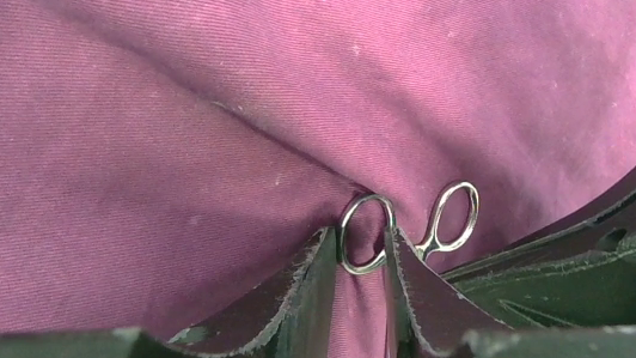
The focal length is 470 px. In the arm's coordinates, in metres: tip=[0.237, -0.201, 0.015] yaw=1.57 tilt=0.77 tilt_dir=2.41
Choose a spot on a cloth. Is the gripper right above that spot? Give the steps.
Cloth: pixel (240, 48)
Spot straight below the gripper: (352, 231)
Gap right in the picture: about -0.032 m
Gap up in the picture: about 0.058 m
Picture right, in the arm's axes = (cos(yaw), sin(yaw)) = (cos(1.57), sin(1.57)) = (0.001, 1.000)
Picture up, in the arm's axes = (-sin(yaw), cos(yaw)) = (-1.000, 0.001)
Move = gap right * picture right + gap up * picture up = -0.032 * (0.001, 1.000) + 0.058 * (-1.000, 0.001) = (-0.058, -0.032) m
Target = tip + move = (0.237, -0.201) + (-0.058, -0.032) = (0.179, -0.233) m
Distance to move = sqrt((-0.058)^2 + (-0.032)^2) = 0.066 m
Lined up (within 0.02 m)? 0.066 >= 0.02, so no
